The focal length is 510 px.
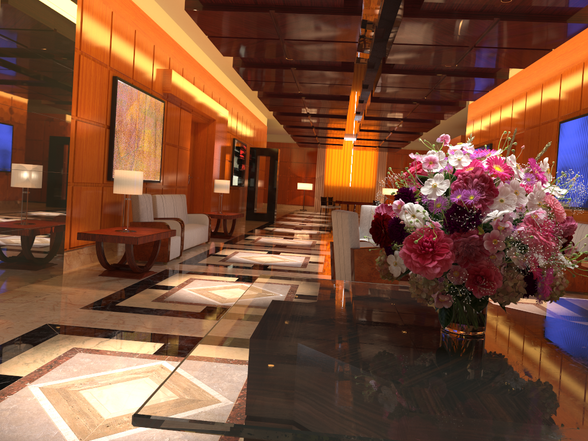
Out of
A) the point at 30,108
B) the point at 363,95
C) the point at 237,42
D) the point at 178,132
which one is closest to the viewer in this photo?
the point at 30,108

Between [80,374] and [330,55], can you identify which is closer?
[80,374]

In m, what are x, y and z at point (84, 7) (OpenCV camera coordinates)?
(-2.55, -2.33, 6.17)

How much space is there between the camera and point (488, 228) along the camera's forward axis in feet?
4.86

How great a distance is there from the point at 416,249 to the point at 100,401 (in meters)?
2.05

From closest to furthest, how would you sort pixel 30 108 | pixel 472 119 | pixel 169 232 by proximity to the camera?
1. pixel 30 108
2. pixel 169 232
3. pixel 472 119

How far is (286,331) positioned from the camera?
1.54 metres

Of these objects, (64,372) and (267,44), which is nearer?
(64,372)

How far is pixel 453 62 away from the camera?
786cm

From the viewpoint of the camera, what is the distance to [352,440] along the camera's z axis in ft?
2.97

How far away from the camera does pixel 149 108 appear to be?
27.3 feet

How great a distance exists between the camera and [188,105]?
1043cm

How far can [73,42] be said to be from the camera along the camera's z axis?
5876 millimetres

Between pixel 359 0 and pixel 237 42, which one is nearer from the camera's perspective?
pixel 359 0

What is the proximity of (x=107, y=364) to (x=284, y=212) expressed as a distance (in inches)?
858

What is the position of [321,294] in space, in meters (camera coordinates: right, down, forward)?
(0.11, 0.39, 2.13)

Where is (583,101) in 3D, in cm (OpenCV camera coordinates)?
(449, -152, 790)

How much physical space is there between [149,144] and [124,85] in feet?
4.31

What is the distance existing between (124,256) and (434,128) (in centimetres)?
1823

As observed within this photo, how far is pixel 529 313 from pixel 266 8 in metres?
5.13

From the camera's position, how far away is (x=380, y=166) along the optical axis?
28.2 m

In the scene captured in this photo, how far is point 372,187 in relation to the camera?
28.3 metres

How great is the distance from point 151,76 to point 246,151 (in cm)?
881
